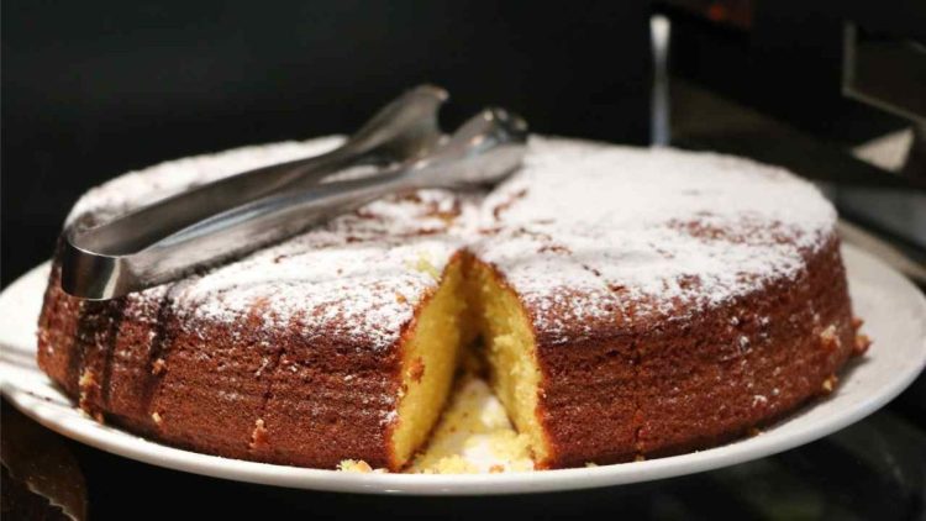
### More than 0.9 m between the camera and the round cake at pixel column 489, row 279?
no

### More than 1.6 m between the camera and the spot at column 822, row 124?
no

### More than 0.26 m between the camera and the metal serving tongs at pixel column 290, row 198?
yes

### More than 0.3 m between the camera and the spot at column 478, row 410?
yes

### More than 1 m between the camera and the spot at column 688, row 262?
no

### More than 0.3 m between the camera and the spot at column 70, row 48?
yes

